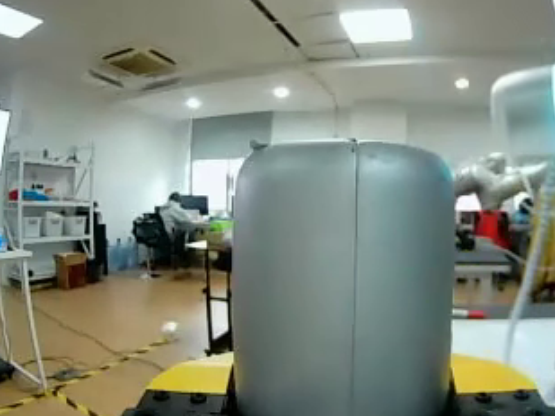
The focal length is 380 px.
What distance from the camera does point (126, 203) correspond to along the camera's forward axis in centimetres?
517.5

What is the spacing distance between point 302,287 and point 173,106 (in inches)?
220.27

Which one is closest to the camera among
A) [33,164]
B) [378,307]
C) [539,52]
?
[378,307]

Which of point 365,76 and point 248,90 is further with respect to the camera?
point 248,90

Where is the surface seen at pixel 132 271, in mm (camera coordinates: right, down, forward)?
(-2074, 891, 5053)

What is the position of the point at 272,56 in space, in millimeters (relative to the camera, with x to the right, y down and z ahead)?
(-100, -1623, 3874)

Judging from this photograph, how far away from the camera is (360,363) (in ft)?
0.232

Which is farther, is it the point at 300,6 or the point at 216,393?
the point at 300,6

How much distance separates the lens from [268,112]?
5.409m

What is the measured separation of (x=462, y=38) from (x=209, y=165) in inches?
155.30

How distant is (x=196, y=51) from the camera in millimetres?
3718

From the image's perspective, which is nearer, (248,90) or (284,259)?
(284,259)

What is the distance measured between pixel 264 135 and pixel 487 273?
4363 millimetres

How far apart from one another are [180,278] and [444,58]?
4.147 m

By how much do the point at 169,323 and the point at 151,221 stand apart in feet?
7.731

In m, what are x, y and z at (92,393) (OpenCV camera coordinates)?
(-1.031, 0.976, 1.691)

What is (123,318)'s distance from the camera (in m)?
3.037

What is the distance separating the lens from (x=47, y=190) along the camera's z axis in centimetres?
407.7

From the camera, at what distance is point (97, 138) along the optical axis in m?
4.753

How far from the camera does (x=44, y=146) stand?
408.1cm

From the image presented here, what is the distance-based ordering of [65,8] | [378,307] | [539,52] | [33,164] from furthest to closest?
[33,164] > [539,52] > [65,8] > [378,307]

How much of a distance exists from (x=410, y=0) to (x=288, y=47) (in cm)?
139.8

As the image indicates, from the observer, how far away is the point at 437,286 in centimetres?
7.5
